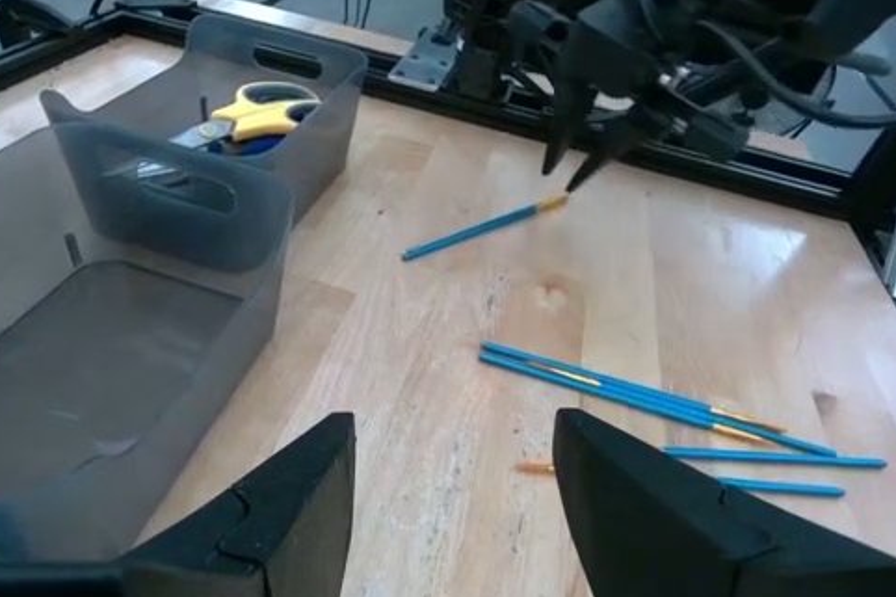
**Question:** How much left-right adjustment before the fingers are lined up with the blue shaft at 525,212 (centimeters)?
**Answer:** Right 8.8 cm

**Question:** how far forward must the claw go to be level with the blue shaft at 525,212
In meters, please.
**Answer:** Approx. 0.367 m

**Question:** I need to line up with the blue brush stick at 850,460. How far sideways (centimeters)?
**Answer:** Right 23.4 cm

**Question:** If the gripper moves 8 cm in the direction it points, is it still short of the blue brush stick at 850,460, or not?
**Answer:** Yes

